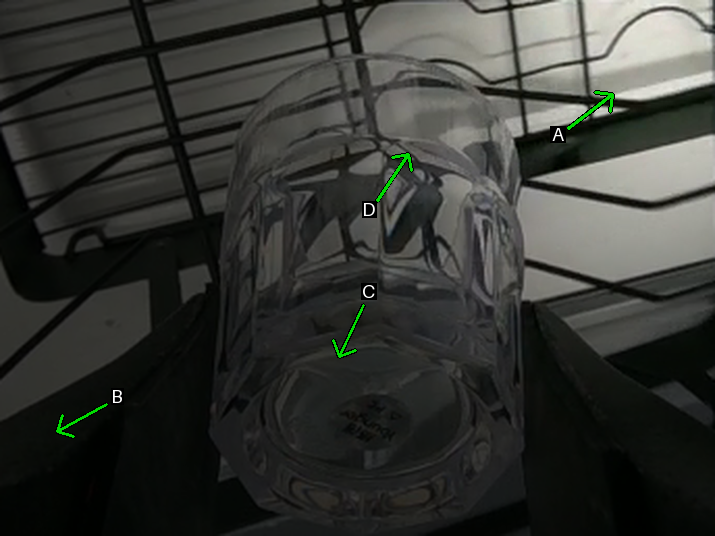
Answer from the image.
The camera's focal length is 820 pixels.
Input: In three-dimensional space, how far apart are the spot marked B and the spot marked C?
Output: 3.9cm
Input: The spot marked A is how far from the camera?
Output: 42.9cm
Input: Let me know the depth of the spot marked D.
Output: 13.6cm
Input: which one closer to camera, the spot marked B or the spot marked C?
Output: the spot marked B
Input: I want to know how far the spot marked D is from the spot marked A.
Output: 33.0cm
